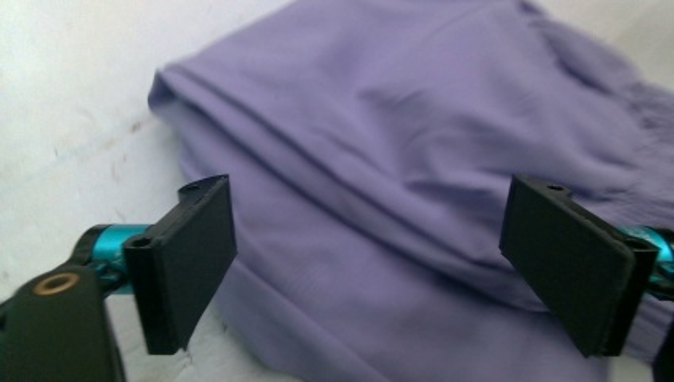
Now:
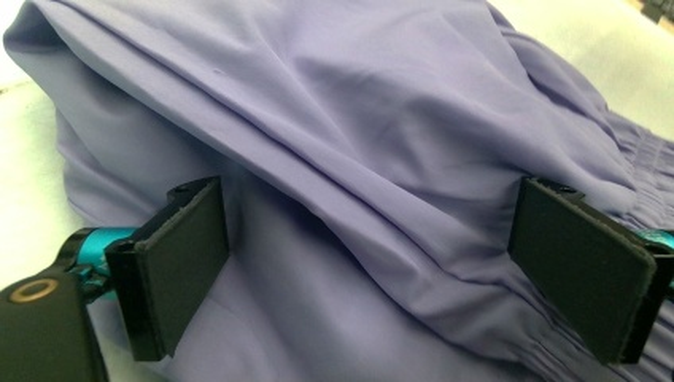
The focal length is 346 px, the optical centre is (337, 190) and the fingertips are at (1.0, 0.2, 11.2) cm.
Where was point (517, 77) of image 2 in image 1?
[542, 69]
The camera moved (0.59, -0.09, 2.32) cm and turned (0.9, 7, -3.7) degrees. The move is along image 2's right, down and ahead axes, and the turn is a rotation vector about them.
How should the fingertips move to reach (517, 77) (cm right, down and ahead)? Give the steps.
In image 1: (542, 69)
Lens distortion: small, but the parallax is too slight for a reliable depth
Depth ≈ 14.5 cm
Right of the camera = (x - centre x) * depth / focal length = (517 - 337) * 14.5 / 346 = 7.5 cm
Down from the camera = (y - centre y) * depth / focal length = (77 - 190) * 14.5 / 346 = -4.7 cm
Offset = (right, down, depth) - fingertips = (7.5, -4.7, 14.5) - (1.0, 0.2, 11.2) = (6.5, -4.9, 3.3) cm
Would closing now pinch that exact spot? no
